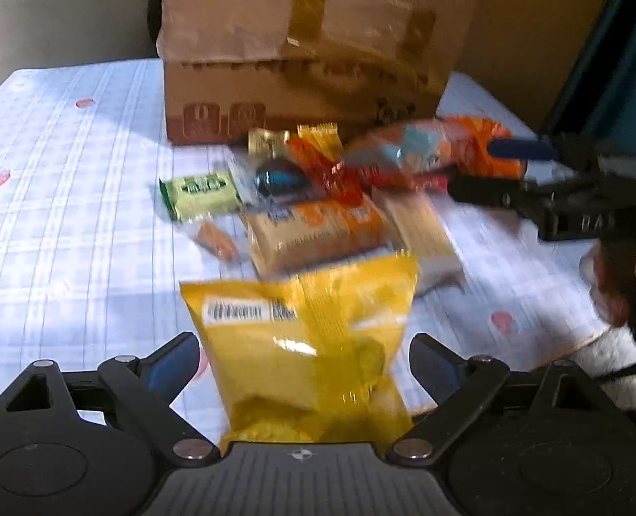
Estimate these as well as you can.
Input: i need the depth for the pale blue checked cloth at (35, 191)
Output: Roughly 11 inches
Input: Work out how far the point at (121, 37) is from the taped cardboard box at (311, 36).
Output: Roughly 53 inches
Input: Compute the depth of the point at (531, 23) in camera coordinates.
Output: Roughly 23 inches
